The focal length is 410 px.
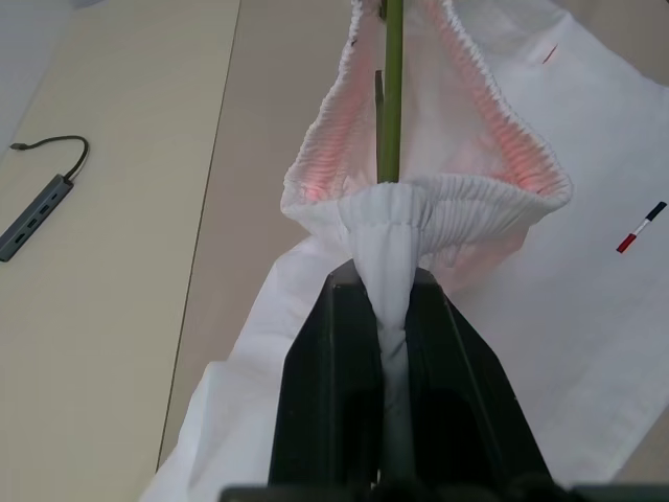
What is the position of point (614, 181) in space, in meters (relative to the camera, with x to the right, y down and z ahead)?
(0.159, -0.040, 0.233)

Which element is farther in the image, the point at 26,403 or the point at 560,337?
the point at 26,403

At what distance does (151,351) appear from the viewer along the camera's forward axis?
302 millimetres

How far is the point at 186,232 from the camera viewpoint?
0.35 meters

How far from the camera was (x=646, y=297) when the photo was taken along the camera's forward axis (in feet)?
0.66

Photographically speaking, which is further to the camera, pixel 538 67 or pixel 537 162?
pixel 538 67

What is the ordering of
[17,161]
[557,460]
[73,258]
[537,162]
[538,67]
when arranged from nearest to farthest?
1. [537,162]
2. [557,460]
3. [538,67]
4. [73,258]
5. [17,161]

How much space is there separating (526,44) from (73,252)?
43.5cm

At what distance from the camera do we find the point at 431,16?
0.426 ft

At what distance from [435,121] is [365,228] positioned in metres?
0.08

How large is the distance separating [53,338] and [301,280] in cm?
25.0

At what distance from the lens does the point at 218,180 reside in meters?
0.37

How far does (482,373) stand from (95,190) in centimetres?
48.2

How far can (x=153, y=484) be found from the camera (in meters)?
0.24

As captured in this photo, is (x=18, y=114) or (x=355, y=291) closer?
(x=355, y=291)

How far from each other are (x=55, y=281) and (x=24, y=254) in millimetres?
84

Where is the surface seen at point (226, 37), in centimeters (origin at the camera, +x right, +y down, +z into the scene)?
(-13.1, -25.9, 49.4)

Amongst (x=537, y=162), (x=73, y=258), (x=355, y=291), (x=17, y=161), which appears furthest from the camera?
(x=17, y=161)

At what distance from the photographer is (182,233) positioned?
352 mm

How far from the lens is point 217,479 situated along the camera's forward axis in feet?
0.73

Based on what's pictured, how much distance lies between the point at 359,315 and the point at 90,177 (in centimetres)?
49.4

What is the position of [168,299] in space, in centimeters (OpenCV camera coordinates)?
(-12.9, 3.7, 32.1)

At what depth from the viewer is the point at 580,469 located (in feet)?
0.59
